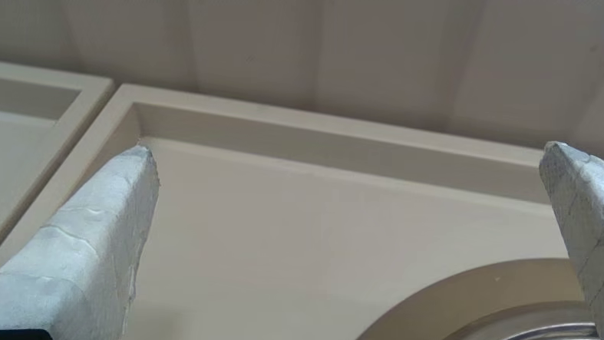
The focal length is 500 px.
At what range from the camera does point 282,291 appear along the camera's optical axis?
258mm

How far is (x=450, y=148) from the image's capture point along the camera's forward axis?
0.960ft

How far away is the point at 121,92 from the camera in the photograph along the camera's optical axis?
33.3cm

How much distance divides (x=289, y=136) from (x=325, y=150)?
0.078ft

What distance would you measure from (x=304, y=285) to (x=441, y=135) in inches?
4.80

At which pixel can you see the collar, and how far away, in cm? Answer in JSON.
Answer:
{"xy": [399, 338], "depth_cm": 23.4}

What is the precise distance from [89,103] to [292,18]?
0.145m

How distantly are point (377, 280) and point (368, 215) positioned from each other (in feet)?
0.148

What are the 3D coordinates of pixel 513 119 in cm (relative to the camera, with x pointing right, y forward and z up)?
(12.7, 29.8, 3.0)

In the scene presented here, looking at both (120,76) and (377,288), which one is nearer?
(377,288)

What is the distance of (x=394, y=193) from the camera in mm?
309

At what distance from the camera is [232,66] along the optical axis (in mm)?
318

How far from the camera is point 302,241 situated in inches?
11.09

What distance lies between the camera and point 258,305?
0.252 m

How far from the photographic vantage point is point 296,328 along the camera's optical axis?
0.798 ft

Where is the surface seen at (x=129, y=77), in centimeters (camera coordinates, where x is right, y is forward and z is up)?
(-11.8, 34.5, 6.3)
